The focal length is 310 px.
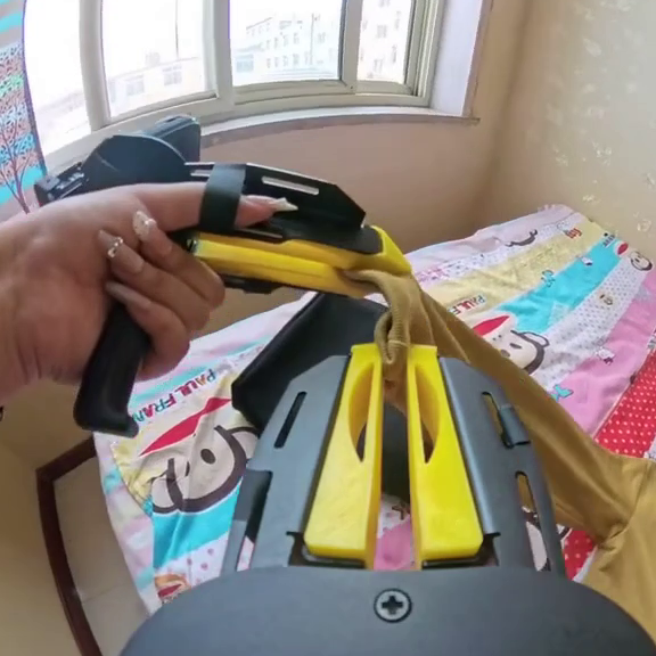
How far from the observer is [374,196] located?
154.0 centimetres

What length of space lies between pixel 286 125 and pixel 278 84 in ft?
0.982

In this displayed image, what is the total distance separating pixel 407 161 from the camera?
1.496 meters

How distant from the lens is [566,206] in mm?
1402

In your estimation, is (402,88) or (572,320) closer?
(572,320)

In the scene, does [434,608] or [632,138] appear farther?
[632,138]

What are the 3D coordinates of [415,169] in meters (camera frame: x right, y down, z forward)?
(0.433, -0.859, 1.542)

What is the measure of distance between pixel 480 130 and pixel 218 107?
1.410 metres

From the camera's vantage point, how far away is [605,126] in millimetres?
1033

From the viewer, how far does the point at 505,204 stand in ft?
5.712

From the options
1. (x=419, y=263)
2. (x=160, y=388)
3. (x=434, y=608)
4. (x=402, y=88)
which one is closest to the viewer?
(x=434, y=608)

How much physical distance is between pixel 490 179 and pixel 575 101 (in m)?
0.749

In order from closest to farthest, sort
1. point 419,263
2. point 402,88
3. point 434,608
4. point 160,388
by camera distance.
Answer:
point 434,608
point 160,388
point 419,263
point 402,88

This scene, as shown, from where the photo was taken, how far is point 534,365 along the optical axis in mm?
727

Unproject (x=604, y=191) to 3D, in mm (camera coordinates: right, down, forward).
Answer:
(1415, -783, 1180)

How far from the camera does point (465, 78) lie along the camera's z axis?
1.286 m

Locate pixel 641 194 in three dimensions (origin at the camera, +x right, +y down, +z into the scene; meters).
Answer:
(1.523, -0.744, 1.000)

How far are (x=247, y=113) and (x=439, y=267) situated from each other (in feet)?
3.539

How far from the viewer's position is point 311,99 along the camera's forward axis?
1.308 meters

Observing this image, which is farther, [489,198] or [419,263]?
[489,198]

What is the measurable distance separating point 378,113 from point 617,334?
1.370 meters

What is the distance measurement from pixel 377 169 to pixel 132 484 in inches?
61.57

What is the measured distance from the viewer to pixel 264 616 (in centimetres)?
4.1
